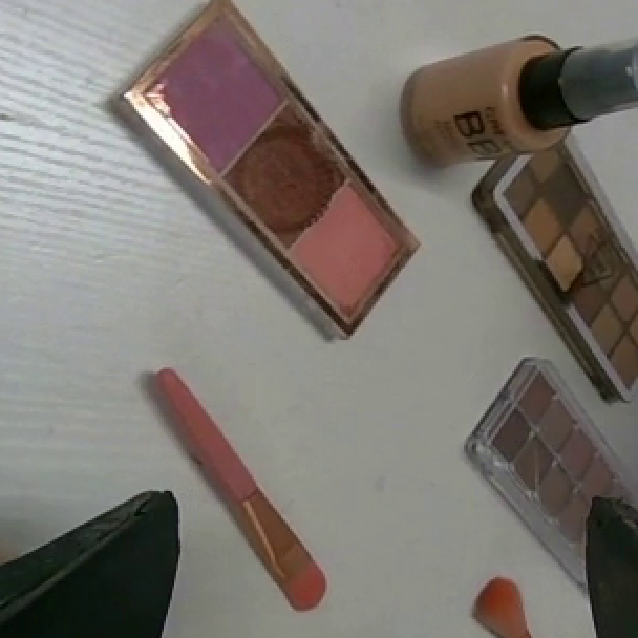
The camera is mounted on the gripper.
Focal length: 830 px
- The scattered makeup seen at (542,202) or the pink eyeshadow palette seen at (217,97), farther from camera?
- The scattered makeup.
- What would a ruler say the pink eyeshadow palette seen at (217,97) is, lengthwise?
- 102 millimeters.
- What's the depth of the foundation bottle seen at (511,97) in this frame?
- 258 millimeters.
